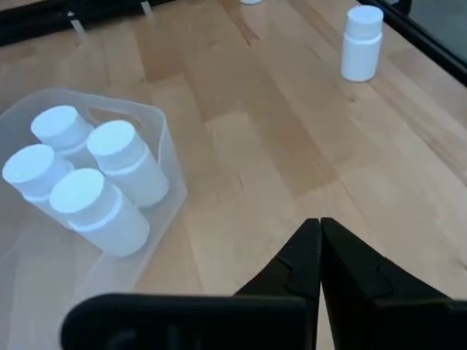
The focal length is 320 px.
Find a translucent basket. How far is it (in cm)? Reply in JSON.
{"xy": [36, 268], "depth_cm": 25.4}
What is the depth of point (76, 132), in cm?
25.2
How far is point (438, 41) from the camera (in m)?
0.392
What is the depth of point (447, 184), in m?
0.274
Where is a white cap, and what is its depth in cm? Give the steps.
Pixel: (365, 17)
Edges: (347, 22), (381, 22)
Size in pixels = 381 - 347 = 34 px
True size ≈ 3.3 cm
Distance = focal length * true size / size in pixels = 320 * 3.3 / 34 = 31.1 cm
